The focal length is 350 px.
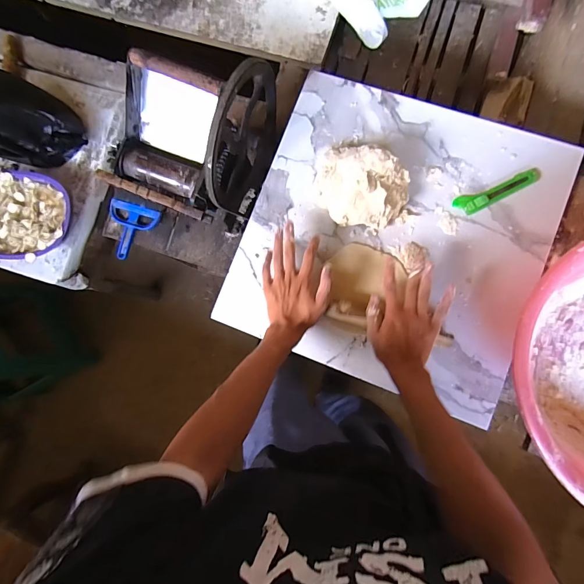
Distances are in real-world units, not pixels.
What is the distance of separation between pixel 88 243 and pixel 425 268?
0.909 m

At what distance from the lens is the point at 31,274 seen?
95.2 centimetres

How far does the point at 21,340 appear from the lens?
1397mm

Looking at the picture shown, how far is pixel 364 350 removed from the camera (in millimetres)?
593

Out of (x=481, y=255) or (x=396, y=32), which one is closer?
(x=481, y=255)

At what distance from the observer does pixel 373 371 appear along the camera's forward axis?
0.587 m

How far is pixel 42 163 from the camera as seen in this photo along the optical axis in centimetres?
90.3

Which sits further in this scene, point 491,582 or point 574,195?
point 574,195

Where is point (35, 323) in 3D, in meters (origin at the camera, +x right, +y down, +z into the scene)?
(-1.038, 0.128, 1.428)

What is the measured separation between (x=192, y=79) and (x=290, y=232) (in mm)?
292

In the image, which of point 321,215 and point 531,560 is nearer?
point 531,560

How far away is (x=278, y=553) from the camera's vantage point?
0.982 feet

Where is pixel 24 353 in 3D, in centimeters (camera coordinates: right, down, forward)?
(-108.9, 25.2, 143.3)

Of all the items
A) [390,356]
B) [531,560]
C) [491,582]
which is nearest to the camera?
[491,582]

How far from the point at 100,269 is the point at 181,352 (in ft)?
1.863

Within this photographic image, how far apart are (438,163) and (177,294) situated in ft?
3.819

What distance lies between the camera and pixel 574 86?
809mm

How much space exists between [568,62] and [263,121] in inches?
28.97

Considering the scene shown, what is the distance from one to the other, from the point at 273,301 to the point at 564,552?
1719 millimetres

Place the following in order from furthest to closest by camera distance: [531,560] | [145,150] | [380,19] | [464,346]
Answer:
1. [380,19]
2. [145,150]
3. [464,346]
4. [531,560]

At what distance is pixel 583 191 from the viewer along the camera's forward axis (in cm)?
59.9

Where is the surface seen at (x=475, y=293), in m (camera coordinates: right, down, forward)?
(0.309, 0.002, 0.592)

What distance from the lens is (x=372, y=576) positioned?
10.70 inches
